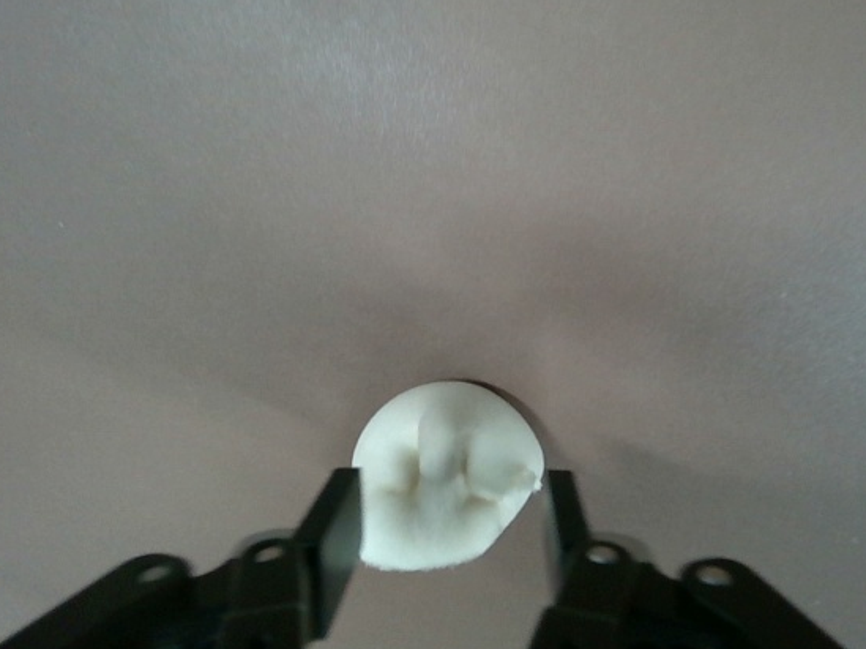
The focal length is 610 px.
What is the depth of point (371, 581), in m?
0.21
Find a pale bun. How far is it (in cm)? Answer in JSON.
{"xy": [445, 461], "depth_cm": 16.4}
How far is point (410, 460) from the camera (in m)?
0.17
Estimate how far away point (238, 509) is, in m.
0.21
